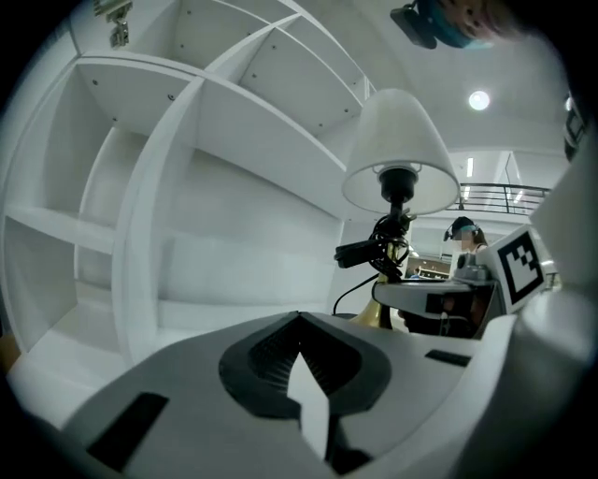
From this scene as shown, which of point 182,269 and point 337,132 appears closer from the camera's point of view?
point 182,269

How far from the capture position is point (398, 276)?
0.450ft

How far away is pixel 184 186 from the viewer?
274mm

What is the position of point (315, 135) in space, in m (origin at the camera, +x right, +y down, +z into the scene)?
(0.066, -0.408, 0.476)

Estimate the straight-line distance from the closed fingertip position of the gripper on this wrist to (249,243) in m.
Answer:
0.325

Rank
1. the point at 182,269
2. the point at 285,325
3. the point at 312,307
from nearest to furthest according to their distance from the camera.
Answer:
1. the point at 285,325
2. the point at 182,269
3. the point at 312,307

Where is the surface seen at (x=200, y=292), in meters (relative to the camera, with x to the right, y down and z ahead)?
(-0.261, 0.141, 0.319)

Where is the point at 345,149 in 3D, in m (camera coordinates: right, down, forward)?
(0.149, -0.289, 0.395)

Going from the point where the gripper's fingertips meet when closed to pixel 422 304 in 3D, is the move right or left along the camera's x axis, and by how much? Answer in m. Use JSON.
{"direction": "right", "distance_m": 0.101}

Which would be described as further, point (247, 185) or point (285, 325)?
point (247, 185)

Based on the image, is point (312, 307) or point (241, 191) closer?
point (241, 191)

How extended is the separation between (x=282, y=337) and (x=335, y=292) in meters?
0.579

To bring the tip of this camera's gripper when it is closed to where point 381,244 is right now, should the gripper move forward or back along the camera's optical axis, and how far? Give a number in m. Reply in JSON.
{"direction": "forward", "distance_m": 0.041}

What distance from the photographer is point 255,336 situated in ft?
0.220

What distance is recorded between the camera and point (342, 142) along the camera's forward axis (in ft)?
1.323

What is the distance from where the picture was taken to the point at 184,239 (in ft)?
0.954

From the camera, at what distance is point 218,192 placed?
327 mm

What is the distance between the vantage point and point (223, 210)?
1.127ft

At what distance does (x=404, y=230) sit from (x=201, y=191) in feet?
1.365

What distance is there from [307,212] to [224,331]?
47.8 centimetres

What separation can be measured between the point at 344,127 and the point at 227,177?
0.420 m

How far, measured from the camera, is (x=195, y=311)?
0.309 m

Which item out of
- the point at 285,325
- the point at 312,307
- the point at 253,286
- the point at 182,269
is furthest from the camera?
the point at 312,307

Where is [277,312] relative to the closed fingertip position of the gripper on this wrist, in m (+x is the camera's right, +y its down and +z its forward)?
(-0.082, 0.210, 0.366)

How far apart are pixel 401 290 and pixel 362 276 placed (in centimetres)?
46.3

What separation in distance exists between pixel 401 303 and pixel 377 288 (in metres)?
0.032

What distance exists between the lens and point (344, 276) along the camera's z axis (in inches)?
23.17
